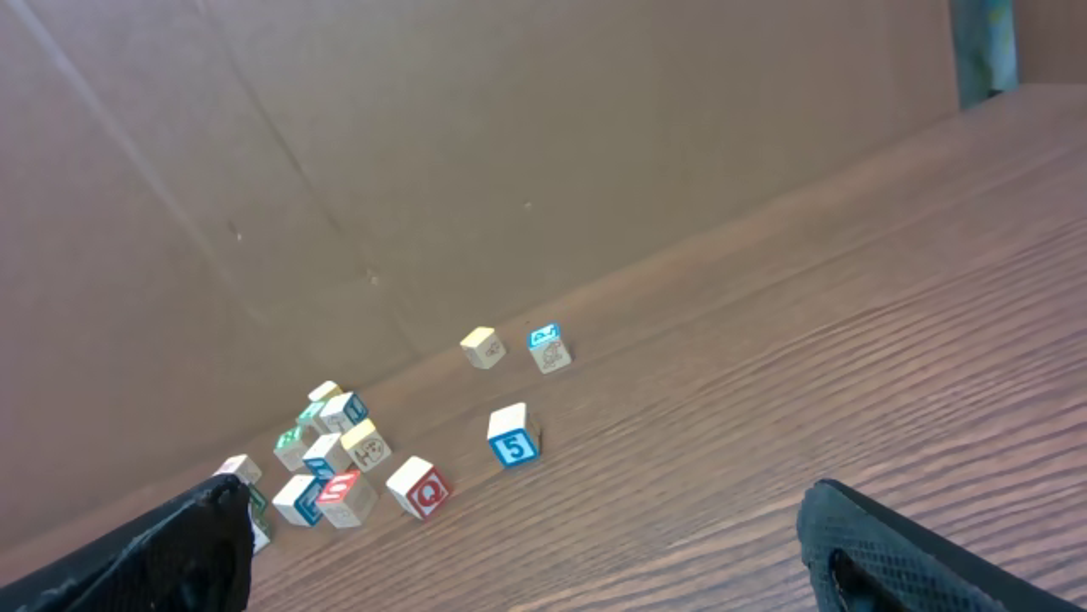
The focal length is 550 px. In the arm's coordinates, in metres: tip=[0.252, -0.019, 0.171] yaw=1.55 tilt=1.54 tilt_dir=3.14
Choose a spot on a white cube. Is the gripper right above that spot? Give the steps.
White cube: at (349, 495)
Spot straight below the gripper: below the image
Gap right in the image ≈ -0.239 m
Gap up in the image ≈ 0.241 m
Image right, in the arm's axes = (cos(yaw), sin(yaw)) = (cos(1.55), sin(1.55)) = (0.021, 1.000)
Image up, in the arm's axes = (-sin(yaw), cos(yaw)) = (-1.000, 0.021)
Move = gap right × image right + gap up × image up = -0.239 × (0.021, 1.000) + 0.241 × (-1.000, 0.021) = (-0.246, -0.234) m
New position = tip + move = (0.252, -0.019) + (-0.246, -0.234) = (0.006, -0.253) m
Distance to move = √((-0.246)² + (-0.234)²) = 0.340 m
Lined up (within 0.02 m)? 0.340 ≥ 0.02, so no
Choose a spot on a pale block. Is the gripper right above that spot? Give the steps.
Pale block: at (364, 442)
Spot straight below the gripper: below the image
Gap right in the image ≈ -0.249 m
Gap up in the image ≈ 0.309 m
Image right, in the arm's axes = (cos(yaw), sin(yaw)) = (cos(1.55), sin(1.55)) = (0.021, 1.000)
Image up, in the arm's axes = (-sin(yaw), cos(yaw)) = (-1.000, 0.021)
Move = gap right × image right + gap up × image up = -0.249 × (0.021, 1.000) + 0.309 × (-1.000, 0.021) = (-0.314, -0.243) m
New position = tip + move = (0.252, -0.019) + (-0.314, -0.243) = (-0.062, -0.262) m
Distance to move = √((-0.314)² + (-0.243)²) = 0.397 m
Lined up (within 0.02 m)? 0.397 ≥ 0.02, so no
